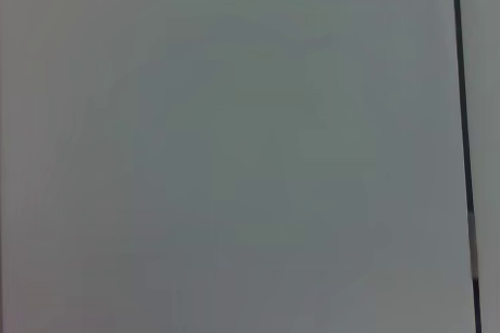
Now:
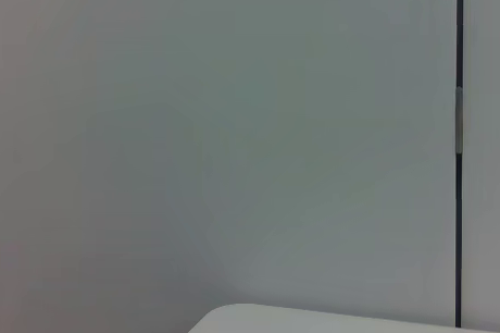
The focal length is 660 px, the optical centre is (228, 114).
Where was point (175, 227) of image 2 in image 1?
out of view
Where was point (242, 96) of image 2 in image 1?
[260, 220]
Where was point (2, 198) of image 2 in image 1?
[22, 325]
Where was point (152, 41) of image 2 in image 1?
[172, 168]
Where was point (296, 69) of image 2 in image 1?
[311, 193]
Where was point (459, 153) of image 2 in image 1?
[476, 278]
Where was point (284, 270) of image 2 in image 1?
out of view
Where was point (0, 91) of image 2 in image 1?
[24, 217]
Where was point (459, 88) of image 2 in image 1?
[471, 213]
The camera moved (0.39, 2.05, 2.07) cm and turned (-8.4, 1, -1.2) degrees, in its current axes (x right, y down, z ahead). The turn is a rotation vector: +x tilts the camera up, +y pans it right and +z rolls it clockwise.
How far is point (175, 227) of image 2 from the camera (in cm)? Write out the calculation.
Same point in image 1: out of view, so can't triangulate
Depth by eye: about 53.2 cm
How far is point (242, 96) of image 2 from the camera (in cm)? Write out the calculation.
Same point in image 1: (260, 220)
Lens distortion: small
With the camera's turn undone = (260, 220) rotated by (8.4, -1, 1.2) degrees = (247, 123)
Disparity in y = 123 - 96 = 27 px
Pixels from centre = 123 - 114 = 9 px
Depth = (focal length * move down - pixels from centre * move ahead) / disparity = (660 * 2.05 - 9 * 2.07) / 27 = (1353 - 18.63) / 27 = 1334.37 / 27 = 49.4 cm
